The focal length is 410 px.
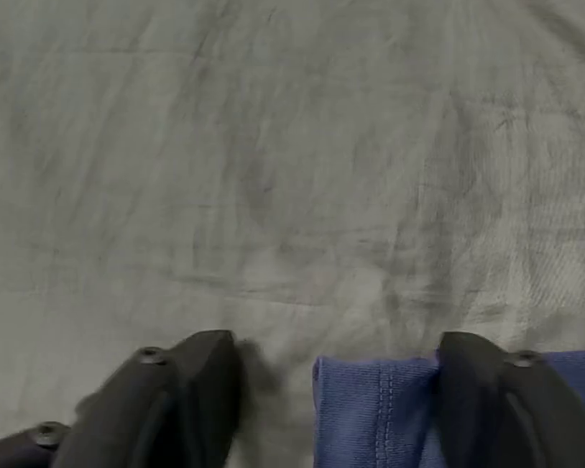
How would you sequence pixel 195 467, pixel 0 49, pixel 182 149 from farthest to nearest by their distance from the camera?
pixel 0 49, pixel 182 149, pixel 195 467

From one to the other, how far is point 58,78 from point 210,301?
0.12 m

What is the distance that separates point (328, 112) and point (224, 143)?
3.7 cm

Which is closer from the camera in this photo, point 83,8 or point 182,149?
point 182,149

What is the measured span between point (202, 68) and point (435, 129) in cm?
9.0

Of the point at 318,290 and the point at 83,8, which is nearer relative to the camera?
the point at 318,290

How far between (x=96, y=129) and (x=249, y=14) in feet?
0.26

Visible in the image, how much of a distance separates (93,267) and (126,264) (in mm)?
12

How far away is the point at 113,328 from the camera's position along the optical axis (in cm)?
11.8

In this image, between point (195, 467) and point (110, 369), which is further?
point (110, 369)

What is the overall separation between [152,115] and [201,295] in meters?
0.07

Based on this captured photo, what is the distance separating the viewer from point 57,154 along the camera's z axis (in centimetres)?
13.9

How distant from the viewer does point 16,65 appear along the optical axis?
0.516 feet

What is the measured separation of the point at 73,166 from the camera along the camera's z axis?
0.447 feet

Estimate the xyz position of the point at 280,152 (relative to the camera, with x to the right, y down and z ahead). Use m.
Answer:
(-0.004, -0.027, 0.132)

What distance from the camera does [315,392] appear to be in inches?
4.22

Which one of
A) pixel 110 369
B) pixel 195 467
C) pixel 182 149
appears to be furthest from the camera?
pixel 182 149

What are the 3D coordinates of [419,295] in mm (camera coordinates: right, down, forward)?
(36, 18, 114)

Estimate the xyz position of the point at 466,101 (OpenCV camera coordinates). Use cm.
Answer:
(6.3, -4.7, 13.3)

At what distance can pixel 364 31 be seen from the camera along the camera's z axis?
5.75 inches

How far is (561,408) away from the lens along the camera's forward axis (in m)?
0.07

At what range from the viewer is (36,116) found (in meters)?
0.14

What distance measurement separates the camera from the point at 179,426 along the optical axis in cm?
8.3
